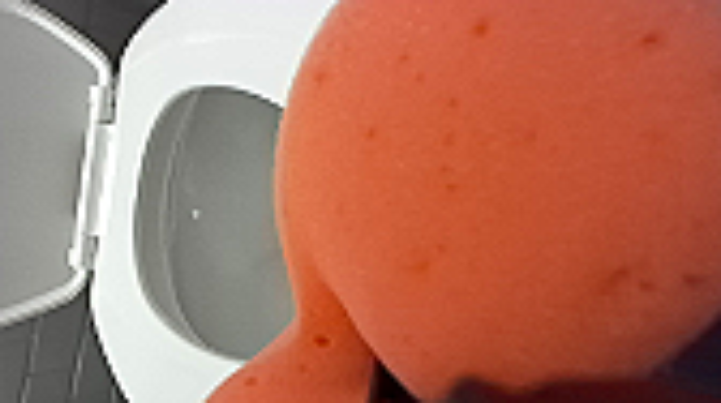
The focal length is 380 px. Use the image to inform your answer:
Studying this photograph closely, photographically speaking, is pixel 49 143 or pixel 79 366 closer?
pixel 49 143

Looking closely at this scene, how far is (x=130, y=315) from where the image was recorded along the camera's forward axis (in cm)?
37.4

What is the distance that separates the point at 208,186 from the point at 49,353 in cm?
54.9

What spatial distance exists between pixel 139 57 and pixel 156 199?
0.505ft

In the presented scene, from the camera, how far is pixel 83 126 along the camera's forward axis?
1.394 ft

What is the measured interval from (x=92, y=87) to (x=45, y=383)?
25.14 inches

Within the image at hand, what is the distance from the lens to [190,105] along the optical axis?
41.3cm

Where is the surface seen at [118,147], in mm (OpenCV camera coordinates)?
(-260, -64, 418)

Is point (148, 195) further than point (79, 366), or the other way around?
point (79, 366)

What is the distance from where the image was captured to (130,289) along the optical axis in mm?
385

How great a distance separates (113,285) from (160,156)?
0.490 ft

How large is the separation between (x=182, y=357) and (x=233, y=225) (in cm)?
20.1

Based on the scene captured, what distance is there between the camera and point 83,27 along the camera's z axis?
605 millimetres

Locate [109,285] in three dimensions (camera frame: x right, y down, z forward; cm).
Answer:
(-26.4, 8.8, 40.9)

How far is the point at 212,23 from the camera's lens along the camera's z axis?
0.333m

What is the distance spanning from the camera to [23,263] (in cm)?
40.9

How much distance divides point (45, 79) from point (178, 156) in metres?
0.152

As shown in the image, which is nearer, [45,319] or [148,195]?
[148,195]

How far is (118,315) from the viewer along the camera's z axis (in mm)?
387

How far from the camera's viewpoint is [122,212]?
1.346 feet

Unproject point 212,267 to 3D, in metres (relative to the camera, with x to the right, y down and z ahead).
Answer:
(-0.169, 0.078, 0.460)
